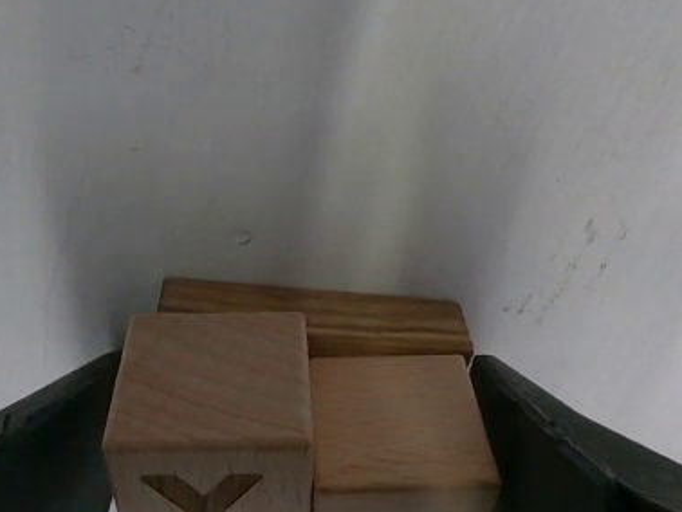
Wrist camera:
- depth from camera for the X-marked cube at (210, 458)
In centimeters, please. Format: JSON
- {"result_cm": 10.1}
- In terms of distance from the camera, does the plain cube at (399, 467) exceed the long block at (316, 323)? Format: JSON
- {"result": false}
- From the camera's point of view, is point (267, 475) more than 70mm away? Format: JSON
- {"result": true}
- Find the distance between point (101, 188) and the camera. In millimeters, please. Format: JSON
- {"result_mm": 123}
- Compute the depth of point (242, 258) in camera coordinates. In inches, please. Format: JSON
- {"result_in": 5.3}
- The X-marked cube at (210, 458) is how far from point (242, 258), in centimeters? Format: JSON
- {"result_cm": 4.4}
